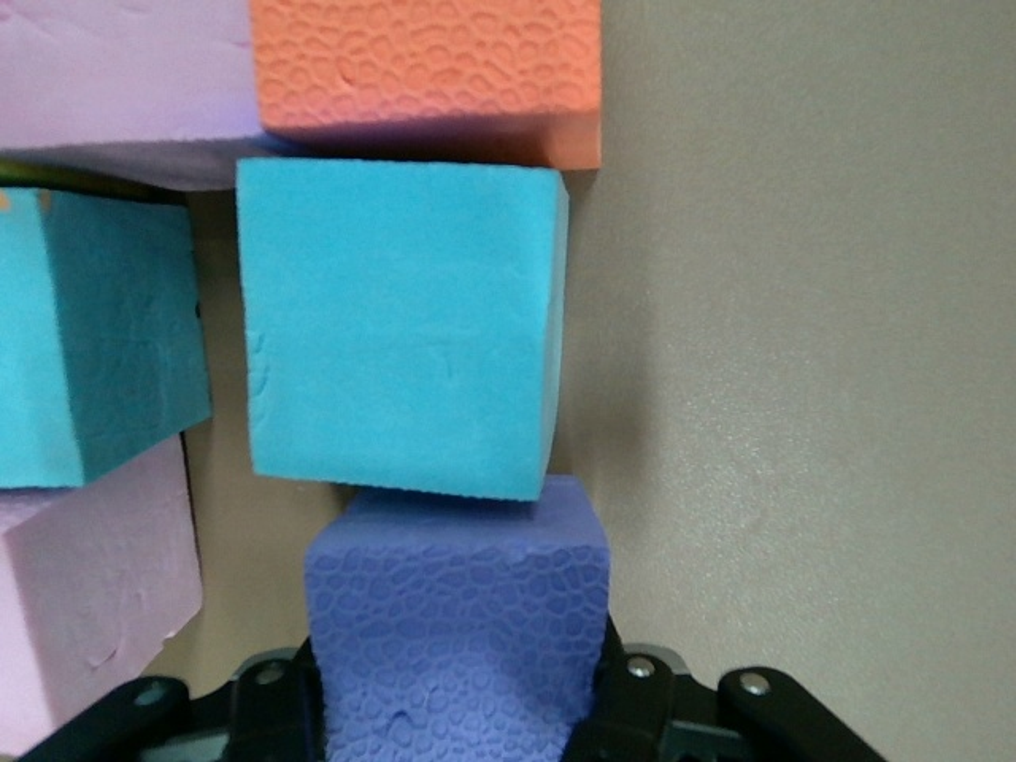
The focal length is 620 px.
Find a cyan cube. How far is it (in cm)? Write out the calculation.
Pixel: (404, 284)
Opposite edges: (389, 486), (404, 164)
Size in pixels = sqrt((404 - 389)^2 + (486 - 164)^2) = 322 px
Real size ≈ 5.9 cm
Distance = focal length * real size / size in pixels = 620 * 5.9 / 322 = 11.4 cm
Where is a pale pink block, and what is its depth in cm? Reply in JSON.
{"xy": [100, 580], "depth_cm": 15.2}
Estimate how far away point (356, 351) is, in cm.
11.2
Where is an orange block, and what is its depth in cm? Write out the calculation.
Pixel: (453, 80)
Opposite edges: (257, 84), (600, 84)
Size in pixels = 600 - 257 = 343 px
Real size ≈ 5.8 cm
Distance = focal length * real size / size in pixels = 620 * 5.8 / 343 = 10.5 cm
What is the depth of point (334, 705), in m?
0.118
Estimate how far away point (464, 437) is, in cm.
11.4
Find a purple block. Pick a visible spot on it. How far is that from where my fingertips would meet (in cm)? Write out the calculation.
Where the fingertips would meet: pixel (471, 607), depth ≈ 16.4 cm
Purple block: pixel (456, 607), depth ≈ 11.5 cm
Forward = object depth - fingertip depth = 11.5 - 16.4 = -4.9 cm
Right of the fingertips ≈ 0.0 cm
Down from the fingertips ≈ -1.8 cm
Total distance = sqrt(forward^2 + right^2 + down^2) = sqrt((-4.9)^2 + 0.0^2 + (-1.8)^2) = 5.2 cm
